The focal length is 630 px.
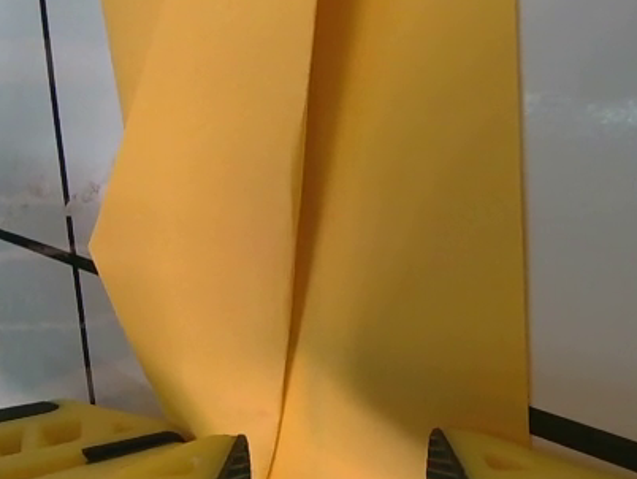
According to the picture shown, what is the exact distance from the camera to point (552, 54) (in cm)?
7.3

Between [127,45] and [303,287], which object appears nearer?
[303,287]

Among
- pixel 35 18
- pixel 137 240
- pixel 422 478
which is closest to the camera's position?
pixel 422 478

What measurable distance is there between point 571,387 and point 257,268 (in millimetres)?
57

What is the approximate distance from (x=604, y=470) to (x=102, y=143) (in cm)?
13.0

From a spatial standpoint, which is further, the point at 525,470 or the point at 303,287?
the point at 303,287

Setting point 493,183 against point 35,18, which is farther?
point 35,18

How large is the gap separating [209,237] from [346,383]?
1.47 inches

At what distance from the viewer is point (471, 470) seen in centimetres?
7.5

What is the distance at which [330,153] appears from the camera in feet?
0.323

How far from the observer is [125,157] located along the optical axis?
0.129m

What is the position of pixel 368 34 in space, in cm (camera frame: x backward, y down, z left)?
(-8.9, -2.9, -0.7)

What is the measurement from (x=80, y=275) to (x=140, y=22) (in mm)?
80

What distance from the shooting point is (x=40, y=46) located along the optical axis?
0.171 metres

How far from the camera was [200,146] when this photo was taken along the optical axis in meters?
0.115

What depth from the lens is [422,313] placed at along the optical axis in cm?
9.2

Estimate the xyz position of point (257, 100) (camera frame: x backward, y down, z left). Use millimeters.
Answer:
(-105, -23, 10)

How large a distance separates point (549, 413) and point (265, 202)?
0.183 feet

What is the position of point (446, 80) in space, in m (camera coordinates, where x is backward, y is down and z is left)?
(-0.082, -0.021, -0.017)

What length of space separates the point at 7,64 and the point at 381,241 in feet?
0.497

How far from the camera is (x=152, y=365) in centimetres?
13.8

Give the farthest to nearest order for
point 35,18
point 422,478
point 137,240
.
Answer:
point 35,18 → point 137,240 → point 422,478

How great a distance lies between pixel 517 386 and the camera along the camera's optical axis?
0.274 ft
